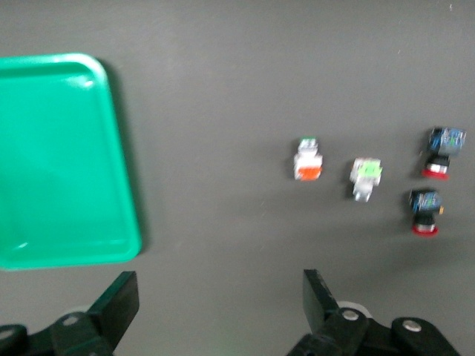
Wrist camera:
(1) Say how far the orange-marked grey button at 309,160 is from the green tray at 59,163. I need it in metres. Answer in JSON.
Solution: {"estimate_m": 0.402}
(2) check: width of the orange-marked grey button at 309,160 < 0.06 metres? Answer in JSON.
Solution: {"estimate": true}
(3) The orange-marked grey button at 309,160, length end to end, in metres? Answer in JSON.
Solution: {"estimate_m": 0.067}
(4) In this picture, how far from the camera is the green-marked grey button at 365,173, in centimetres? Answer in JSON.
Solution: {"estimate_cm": 44.7}
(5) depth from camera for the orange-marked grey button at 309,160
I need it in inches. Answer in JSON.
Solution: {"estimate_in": 17.4}
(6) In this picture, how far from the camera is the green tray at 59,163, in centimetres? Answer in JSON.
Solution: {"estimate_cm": 46.7}
